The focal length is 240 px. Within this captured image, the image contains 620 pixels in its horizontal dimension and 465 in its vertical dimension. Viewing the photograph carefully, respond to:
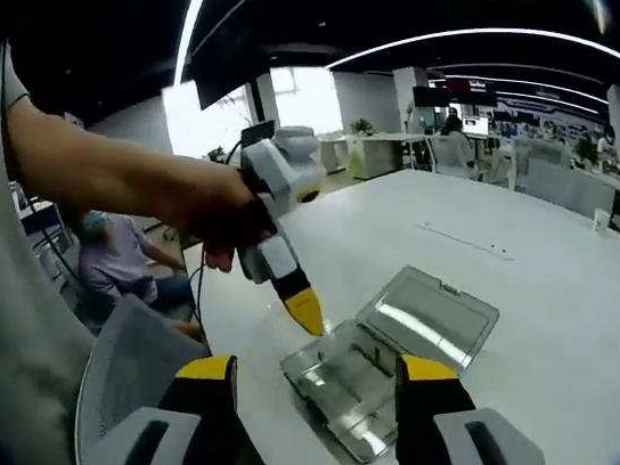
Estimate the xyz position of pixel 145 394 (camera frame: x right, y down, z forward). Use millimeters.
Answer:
(-182, 174, 171)

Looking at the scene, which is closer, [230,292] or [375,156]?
[230,292]

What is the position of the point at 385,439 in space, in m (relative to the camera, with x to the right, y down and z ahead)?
(0.083, 0.219, 0.176)

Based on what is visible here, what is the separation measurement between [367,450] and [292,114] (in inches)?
198.04

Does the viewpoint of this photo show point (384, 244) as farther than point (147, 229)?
No

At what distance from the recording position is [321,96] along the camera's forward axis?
460.9 cm

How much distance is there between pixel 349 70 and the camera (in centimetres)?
465.7

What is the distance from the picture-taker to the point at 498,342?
243 mm

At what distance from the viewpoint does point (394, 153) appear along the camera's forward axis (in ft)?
13.44

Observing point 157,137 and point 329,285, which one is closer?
point 329,285

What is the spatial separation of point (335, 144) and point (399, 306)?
4591 millimetres

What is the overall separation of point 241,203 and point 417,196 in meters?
0.81

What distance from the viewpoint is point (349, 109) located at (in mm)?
4939

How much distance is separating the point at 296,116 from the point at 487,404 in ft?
16.55

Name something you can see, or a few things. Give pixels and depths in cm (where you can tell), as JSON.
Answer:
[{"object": "grey chair", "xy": [124, 367], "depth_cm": 17.6}, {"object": "seated person", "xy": [113, 264]}]

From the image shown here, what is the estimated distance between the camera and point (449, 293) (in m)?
0.28

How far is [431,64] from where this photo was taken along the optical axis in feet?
13.32

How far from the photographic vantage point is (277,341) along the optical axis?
0.34 meters
